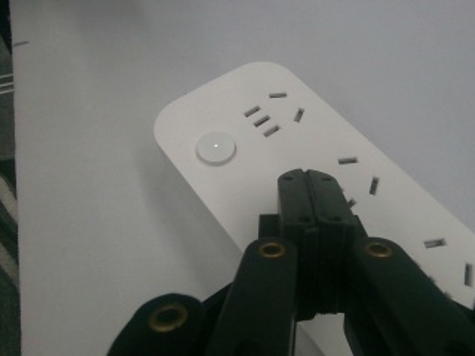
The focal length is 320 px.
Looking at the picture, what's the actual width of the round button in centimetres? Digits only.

1.5

